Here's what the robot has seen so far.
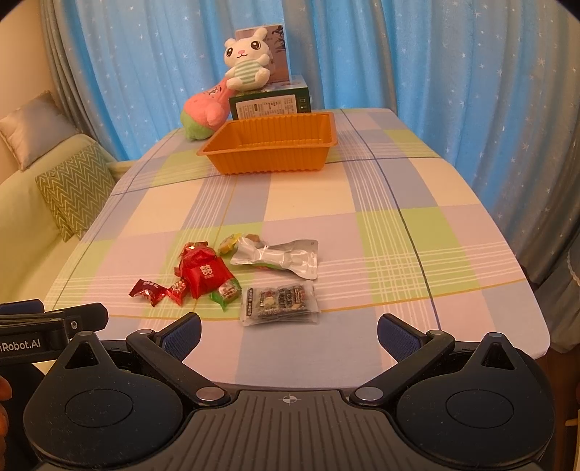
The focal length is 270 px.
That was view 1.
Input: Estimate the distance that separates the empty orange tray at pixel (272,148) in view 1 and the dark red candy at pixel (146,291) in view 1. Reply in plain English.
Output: Straight line: 12.3 inches.
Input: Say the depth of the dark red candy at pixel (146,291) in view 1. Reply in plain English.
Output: About 12.8 inches.
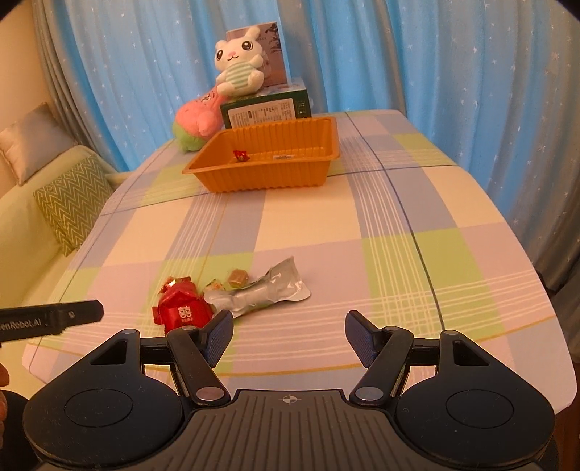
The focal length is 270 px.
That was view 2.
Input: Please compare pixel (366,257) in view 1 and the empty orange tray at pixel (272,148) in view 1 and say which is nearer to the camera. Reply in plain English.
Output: Pixel (366,257) in view 1 is nearer the lens.
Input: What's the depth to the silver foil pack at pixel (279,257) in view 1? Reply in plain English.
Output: The depth is 13.4 inches.
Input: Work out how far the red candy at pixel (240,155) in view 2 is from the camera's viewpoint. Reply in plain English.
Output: 21.6 inches.
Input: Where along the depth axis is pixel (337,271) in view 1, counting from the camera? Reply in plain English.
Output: 13.2 inches or so.
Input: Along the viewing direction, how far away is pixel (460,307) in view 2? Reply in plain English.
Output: Pixel (460,307) in view 2 sits about 9.8 inches away.
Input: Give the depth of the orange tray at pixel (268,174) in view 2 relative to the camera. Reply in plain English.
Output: Looks like 17.0 inches.
